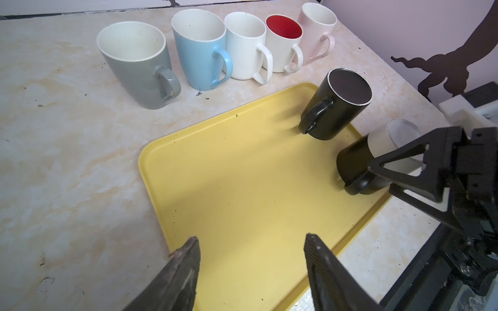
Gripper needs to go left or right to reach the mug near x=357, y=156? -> Right
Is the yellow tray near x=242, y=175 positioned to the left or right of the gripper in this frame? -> Left
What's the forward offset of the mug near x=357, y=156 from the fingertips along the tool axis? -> 18.2 cm
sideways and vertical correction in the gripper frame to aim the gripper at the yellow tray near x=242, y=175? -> 1.3 cm left, then 7.3 cm down
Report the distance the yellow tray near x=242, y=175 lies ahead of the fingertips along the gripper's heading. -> 16.8 cm
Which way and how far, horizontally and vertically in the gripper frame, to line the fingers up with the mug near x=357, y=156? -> 17.1 cm right, then 4.9 cm down
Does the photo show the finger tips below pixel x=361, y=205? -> Yes
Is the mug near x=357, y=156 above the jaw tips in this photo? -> Yes
